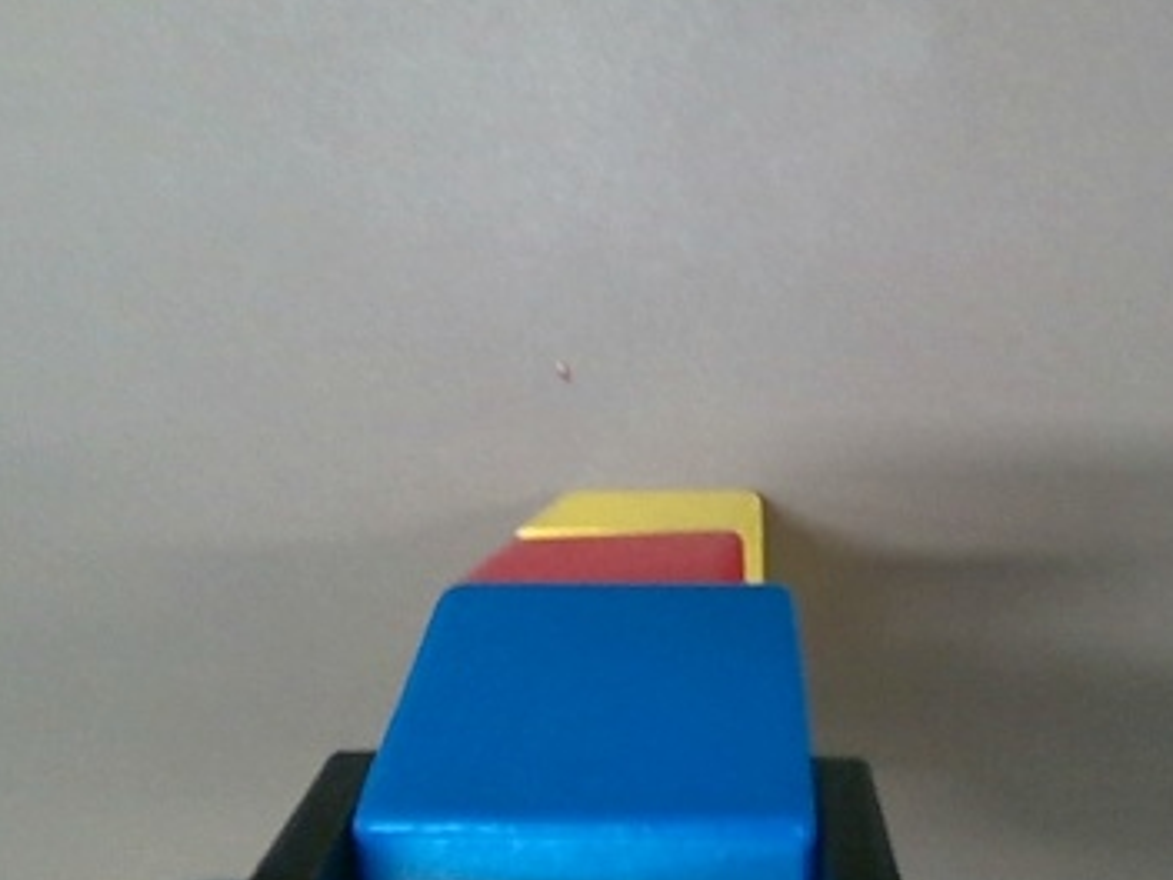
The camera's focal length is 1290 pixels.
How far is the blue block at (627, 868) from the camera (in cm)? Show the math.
Actual span ≈ 4.7 cm
Edges: (361, 868), (811, 868)
Span in the image = 811 − 361 = 450 px
Distance = focal length × actual span ÷ span in the image = 1290 × 4.7 ÷ 450 = 13.5 cm
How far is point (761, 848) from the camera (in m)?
0.132
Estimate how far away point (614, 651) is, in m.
0.165
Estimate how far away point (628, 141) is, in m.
0.315
